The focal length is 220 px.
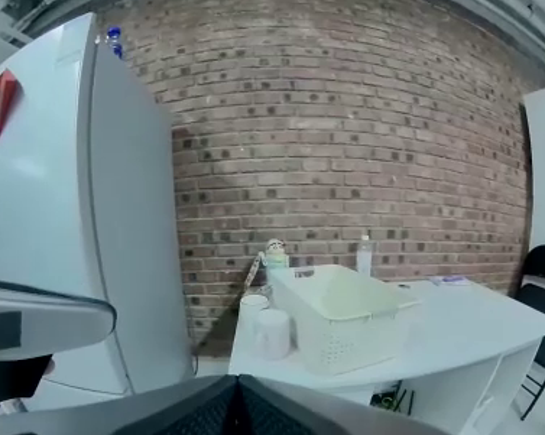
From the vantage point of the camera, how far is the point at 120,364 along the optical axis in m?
0.335

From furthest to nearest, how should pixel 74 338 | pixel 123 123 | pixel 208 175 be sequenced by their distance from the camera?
pixel 208 175 → pixel 123 123 → pixel 74 338

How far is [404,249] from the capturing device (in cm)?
96.8

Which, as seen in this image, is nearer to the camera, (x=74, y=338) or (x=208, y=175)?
(x=74, y=338)

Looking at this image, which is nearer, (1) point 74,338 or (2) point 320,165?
(1) point 74,338

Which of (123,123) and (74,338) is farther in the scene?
(123,123)

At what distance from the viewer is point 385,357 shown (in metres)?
0.391

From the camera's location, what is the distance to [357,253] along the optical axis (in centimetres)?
91.4

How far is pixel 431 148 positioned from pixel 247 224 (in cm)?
94.7

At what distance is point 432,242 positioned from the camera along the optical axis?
3.206 ft

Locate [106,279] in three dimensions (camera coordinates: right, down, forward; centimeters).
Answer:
(-34.4, 11.4, 36.2)

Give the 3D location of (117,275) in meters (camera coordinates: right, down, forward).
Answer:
(-0.350, 0.117, 0.409)

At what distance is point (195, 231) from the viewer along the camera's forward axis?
91.3cm

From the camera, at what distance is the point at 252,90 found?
92.2cm

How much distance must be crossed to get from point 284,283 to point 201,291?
550 mm

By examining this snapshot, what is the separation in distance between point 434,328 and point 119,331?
2.791 feet

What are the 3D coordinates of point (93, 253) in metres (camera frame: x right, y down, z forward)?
(-0.339, 0.053, 0.331)

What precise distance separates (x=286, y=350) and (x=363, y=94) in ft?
3.498

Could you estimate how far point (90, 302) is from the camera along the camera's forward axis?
0.314ft

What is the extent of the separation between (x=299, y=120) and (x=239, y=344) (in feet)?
2.889

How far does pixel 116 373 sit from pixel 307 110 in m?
1.105

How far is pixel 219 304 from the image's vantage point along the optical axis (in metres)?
0.921

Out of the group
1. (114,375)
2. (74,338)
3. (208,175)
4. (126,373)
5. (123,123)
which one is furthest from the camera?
(208,175)
